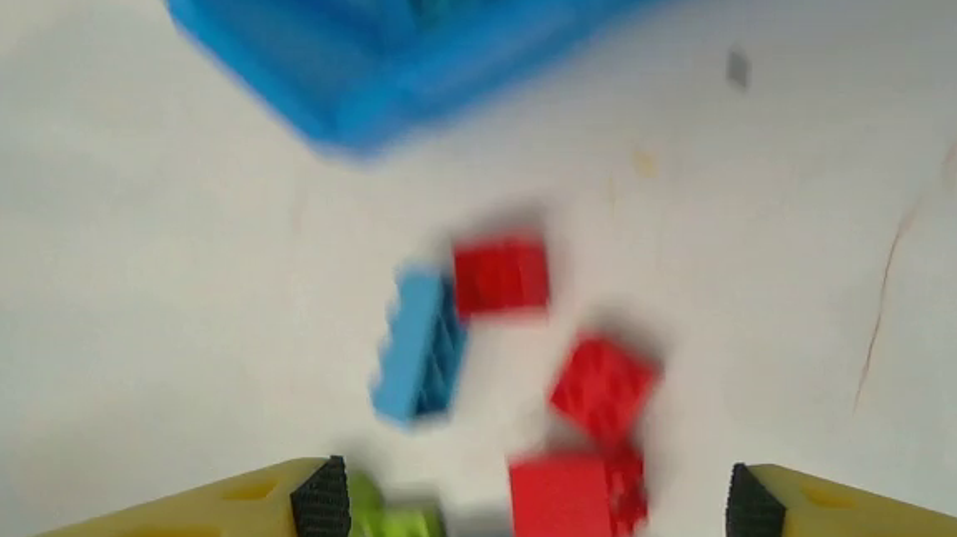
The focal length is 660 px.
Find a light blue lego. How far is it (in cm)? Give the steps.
Position in the image: (423, 353)
Edges: (405, 425), (440, 276)
Span in pixels = √((440 − 405)² + (425 − 276)²) = 153 px
True span ≈ 6.1 cm
Depth = focal length × true span ÷ span in pixels = 660 × 6.1 ÷ 153 = 26.3 cm
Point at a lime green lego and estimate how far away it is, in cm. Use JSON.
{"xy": [405, 536], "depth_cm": 28.0}
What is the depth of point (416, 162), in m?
0.30
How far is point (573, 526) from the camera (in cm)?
22.6
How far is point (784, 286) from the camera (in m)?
0.23
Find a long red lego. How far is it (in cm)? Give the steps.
Position in the image: (578, 502)
Edges: (513, 509), (646, 499)
Span in pixels = √((646 − 513)² + (509 − 499)²) = 133 px
True span ≈ 4.8 cm
Depth = focal length × true span ÷ span in pixels = 660 × 4.8 ÷ 133 = 23.8 cm
